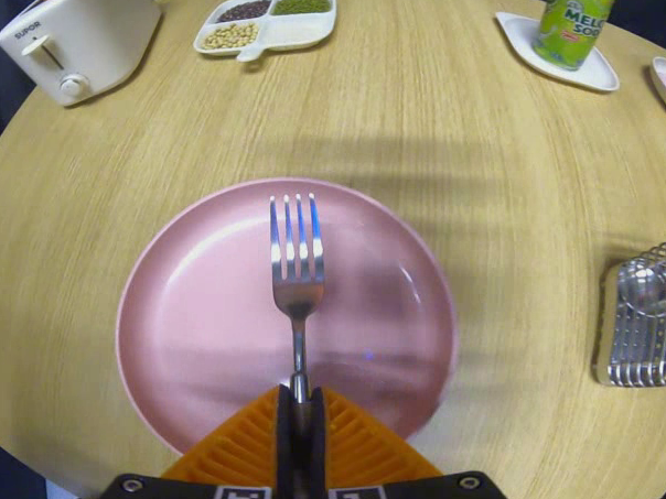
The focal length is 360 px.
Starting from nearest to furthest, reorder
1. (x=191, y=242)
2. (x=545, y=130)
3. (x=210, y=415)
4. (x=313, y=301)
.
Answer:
(x=313, y=301), (x=210, y=415), (x=191, y=242), (x=545, y=130)

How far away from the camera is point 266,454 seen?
0.299ft

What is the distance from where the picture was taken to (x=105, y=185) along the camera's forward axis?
0.275 metres

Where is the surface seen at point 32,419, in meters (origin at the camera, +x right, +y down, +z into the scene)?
(-0.262, 0.178, 0.200)

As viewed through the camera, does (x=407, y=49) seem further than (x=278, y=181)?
Yes

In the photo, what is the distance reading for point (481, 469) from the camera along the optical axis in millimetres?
177

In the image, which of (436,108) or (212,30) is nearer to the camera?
(436,108)

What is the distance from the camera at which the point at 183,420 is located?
7.42 inches

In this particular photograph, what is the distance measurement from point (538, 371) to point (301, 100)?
0.304 metres

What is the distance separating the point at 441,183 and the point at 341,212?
8.1cm

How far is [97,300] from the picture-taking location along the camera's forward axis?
0.236m

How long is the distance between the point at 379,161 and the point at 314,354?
0.533 ft

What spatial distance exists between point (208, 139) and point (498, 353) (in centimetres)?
29.1

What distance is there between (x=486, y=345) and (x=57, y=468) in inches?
14.43

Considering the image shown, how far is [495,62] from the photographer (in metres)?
0.290

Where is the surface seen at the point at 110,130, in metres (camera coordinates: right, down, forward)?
(-0.225, -0.142, 0.301)

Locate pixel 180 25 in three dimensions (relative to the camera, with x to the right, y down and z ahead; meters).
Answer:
(-0.200, -0.353, 0.369)

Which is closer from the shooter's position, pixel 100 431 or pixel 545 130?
pixel 100 431

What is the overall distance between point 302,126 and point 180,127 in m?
0.117

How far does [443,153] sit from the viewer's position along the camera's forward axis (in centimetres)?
25.7

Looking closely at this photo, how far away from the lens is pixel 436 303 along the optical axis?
0.199 m

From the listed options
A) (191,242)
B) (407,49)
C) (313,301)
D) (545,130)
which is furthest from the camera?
(407,49)

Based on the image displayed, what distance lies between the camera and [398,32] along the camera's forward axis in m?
0.317
